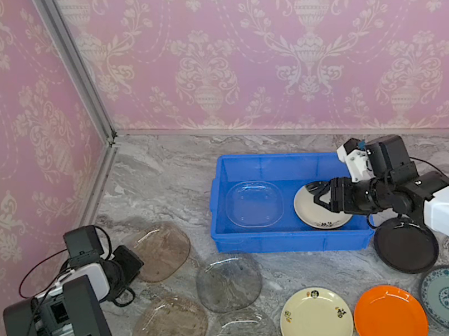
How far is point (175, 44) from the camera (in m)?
1.049
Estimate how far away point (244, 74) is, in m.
1.117
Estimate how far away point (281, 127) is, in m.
1.264
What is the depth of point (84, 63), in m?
1.088
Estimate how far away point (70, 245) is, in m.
0.741
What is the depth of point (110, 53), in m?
1.069
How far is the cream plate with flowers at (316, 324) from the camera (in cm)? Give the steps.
Endpoints: (279, 324), (354, 324)
True size ≈ 15.6 cm
Size in pixels = 354 - 279 = 75 px
Focal length ≈ 410 px
Distance = focal length * true size / size in pixels = 410 * 15.6 / 75 = 85.3 cm
